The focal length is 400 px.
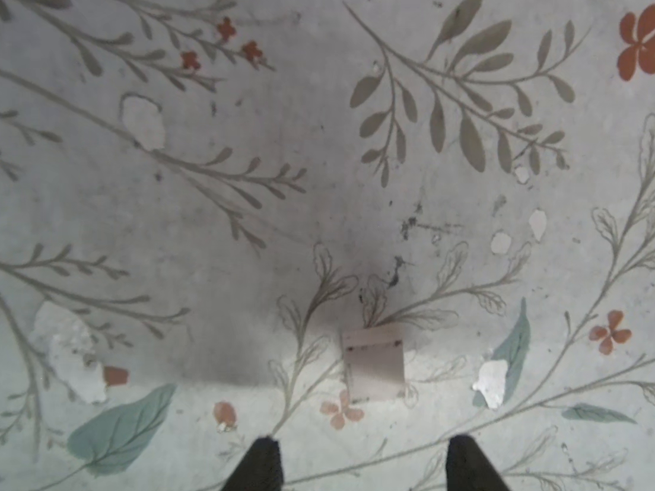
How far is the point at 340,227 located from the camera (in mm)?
102

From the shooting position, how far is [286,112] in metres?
0.09

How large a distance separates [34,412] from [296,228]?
0.08 metres

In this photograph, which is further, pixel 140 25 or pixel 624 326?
pixel 624 326

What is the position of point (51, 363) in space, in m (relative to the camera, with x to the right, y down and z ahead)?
(-0.068, 0.028, 0.110)

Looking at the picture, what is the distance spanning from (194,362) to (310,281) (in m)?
0.04

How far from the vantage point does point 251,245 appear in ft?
0.34

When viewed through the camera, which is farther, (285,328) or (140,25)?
(285,328)

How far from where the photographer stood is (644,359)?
11.7cm

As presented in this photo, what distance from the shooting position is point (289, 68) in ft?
0.30

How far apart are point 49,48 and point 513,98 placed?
104mm

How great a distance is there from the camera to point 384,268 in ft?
0.35

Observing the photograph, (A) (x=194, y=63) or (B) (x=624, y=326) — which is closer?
(A) (x=194, y=63)

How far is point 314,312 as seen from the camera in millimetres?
109

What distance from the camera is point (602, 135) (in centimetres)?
9.7

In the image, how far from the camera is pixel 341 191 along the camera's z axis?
0.10m

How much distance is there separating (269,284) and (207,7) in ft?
0.20

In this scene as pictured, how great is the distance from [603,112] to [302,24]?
7.9 centimetres

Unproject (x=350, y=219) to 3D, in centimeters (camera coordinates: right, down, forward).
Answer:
(0.6, -0.6, 10.2)

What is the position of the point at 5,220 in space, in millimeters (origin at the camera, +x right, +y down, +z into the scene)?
(-72, -6, 100)

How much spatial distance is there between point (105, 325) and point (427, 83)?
3.83 inches
